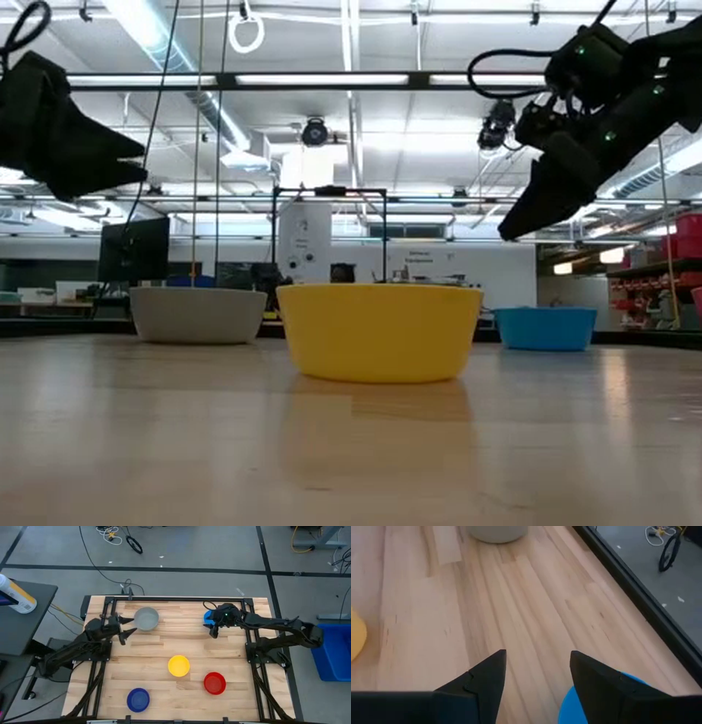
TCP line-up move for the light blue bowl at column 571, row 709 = 0.040m to the right; 0.098m down
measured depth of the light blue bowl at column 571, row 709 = 0.194m
